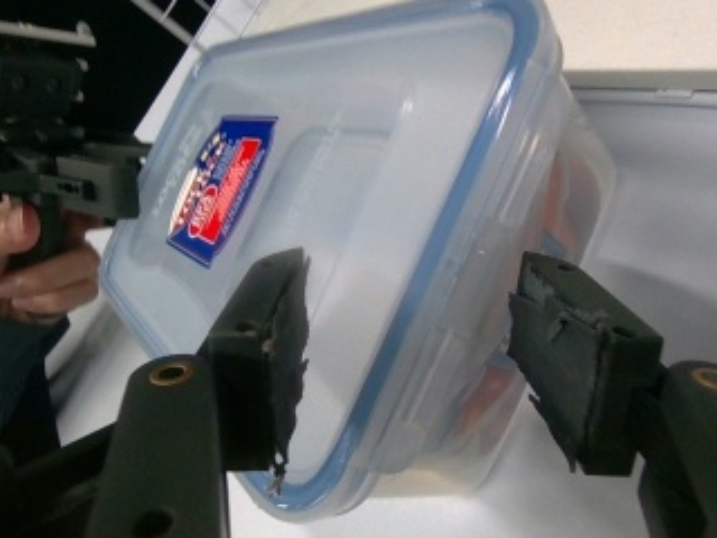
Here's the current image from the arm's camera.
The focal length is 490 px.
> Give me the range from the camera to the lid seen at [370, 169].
12.3 cm.
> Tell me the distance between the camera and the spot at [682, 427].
5.9 cm.
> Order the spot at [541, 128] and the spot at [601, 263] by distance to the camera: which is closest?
The spot at [541, 128].
